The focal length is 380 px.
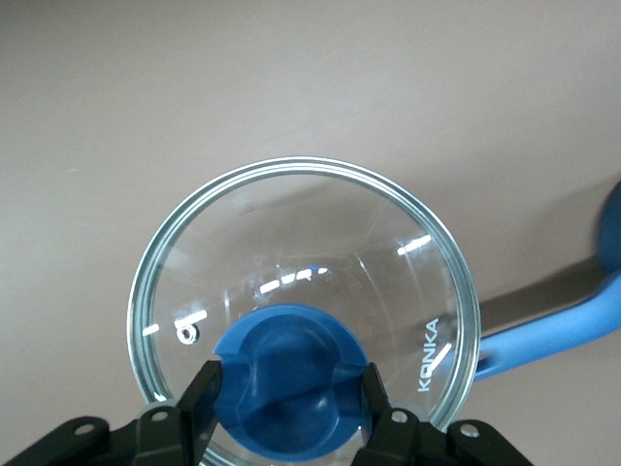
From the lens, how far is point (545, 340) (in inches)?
10.71

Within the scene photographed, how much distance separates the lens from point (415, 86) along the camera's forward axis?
33.1 centimetres

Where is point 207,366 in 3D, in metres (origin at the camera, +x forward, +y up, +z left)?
(0.149, -0.051, 0.042)

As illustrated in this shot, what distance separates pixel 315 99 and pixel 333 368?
0.842ft

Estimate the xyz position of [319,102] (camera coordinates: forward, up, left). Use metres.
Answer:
(0.336, 0.120, -0.006)

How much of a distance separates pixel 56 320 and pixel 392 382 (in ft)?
1.110

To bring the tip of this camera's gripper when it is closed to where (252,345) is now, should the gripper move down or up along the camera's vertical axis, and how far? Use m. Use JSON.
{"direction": "up", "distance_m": 0.020}

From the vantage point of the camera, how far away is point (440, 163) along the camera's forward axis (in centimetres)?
34.3

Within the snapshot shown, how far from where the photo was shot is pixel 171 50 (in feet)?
1.085

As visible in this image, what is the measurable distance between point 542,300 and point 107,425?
1.248 ft

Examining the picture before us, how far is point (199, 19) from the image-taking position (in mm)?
326

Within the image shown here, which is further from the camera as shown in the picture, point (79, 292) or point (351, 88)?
point (79, 292)

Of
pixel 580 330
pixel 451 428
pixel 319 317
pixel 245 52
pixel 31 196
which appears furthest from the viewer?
pixel 31 196

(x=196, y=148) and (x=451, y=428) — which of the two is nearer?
(x=451, y=428)

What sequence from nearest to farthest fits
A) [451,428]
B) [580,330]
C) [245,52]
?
1. [451,428]
2. [580,330]
3. [245,52]

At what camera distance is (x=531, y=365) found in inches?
14.75

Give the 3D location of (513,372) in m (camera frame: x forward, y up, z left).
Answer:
(0.376, -0.136, -0.202)

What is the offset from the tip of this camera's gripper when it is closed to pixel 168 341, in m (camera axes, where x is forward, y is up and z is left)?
(0.047, 0.004, 0.072)

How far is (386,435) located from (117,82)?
1.188 ft

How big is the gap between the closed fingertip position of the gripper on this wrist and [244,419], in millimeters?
30

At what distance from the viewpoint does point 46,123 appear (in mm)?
345

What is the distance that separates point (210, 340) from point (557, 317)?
247 mm

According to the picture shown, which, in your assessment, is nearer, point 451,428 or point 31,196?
point 451,428

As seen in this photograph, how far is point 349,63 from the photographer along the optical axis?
1.080ft

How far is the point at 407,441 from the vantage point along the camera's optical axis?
0.101 metres

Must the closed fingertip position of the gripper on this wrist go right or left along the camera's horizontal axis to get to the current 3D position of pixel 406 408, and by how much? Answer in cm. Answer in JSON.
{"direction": "right", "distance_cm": 4.0}

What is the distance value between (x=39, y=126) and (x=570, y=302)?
1.741 ft
